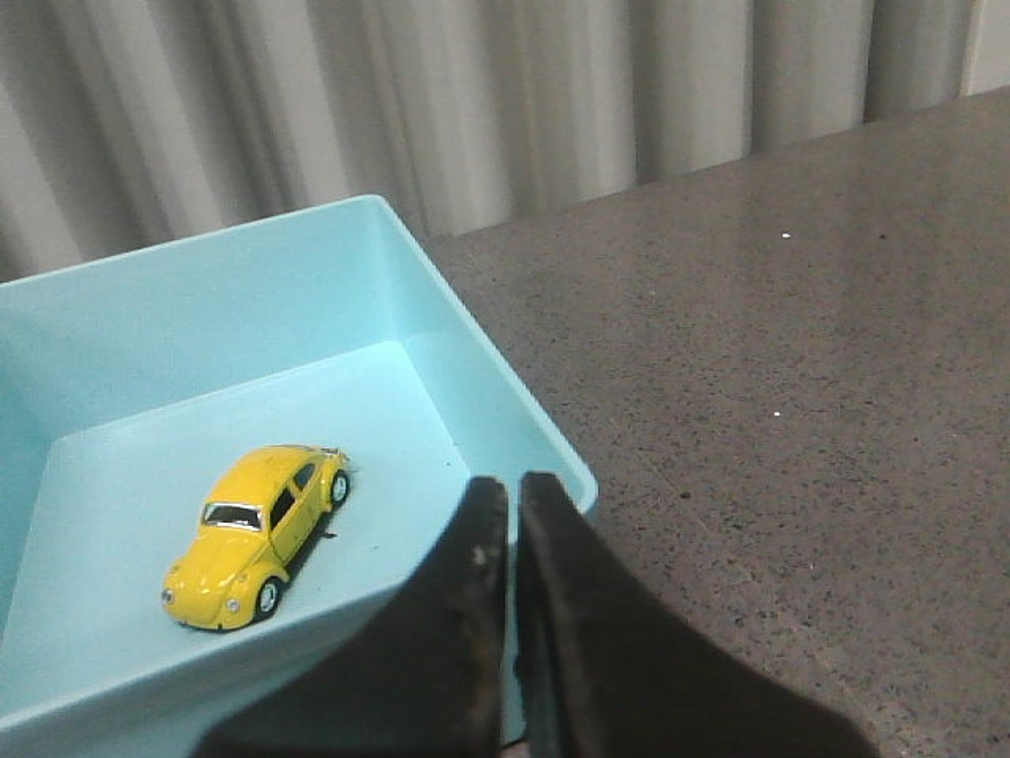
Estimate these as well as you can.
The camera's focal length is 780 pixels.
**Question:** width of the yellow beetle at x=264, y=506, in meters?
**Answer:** Somewhere near 0.044 m.

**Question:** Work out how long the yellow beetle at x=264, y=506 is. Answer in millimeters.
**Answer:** Roughly 90 mm.

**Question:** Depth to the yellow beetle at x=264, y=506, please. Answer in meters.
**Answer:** It's 0.337 m away.

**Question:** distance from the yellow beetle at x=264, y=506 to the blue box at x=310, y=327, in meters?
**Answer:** I'd say 0.178 m.

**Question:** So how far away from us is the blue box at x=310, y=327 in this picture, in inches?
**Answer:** It's roughly 19.5 in from the lens.

